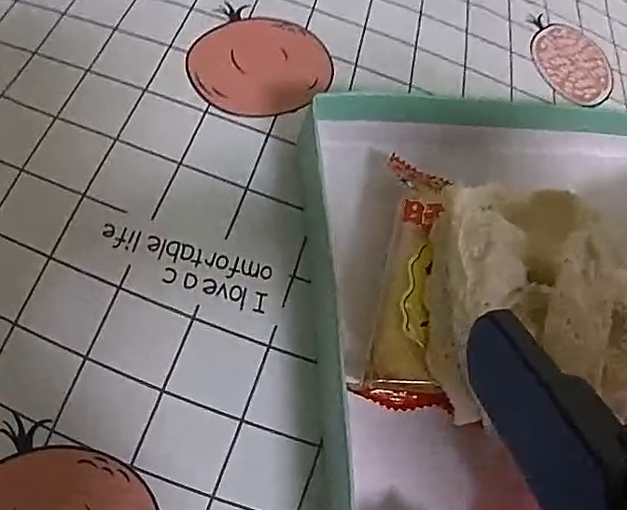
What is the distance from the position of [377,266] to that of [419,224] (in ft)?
0.090

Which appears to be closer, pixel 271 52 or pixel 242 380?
pixel 242 380

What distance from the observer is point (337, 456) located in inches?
7.00

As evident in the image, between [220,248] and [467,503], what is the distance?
134mm

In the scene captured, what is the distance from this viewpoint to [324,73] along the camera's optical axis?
25.3 centimetres

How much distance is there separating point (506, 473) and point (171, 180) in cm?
17.3

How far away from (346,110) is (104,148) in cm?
10.1

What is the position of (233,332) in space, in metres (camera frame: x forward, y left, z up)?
(0.198, 0.027, -0.027)

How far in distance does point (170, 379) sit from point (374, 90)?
15.6 cm

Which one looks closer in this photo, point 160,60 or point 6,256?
point 6,256

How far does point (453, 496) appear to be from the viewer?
19.2 centimetres

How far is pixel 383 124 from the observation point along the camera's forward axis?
0.785ft

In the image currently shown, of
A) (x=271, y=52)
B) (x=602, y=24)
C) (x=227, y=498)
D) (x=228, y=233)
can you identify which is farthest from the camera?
(x=602, y=24)

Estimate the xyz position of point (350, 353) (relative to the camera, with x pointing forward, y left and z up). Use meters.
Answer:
(0.201, -0.014, -0.035)

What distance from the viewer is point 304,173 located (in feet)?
0.733

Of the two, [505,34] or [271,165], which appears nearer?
[271,165]

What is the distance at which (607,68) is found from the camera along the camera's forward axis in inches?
11.97

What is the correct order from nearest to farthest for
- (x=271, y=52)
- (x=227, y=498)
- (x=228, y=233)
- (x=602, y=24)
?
(x=227, y=498)
(x=228, y=233)
(x=271, y=52)
(x=602, y=24)

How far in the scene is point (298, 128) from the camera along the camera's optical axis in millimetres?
237

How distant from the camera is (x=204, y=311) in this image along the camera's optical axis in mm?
198

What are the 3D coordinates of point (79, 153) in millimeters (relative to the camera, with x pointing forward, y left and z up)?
(213, 94, 39)

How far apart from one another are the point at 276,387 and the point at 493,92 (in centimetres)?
18.1

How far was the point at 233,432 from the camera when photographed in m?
0.184
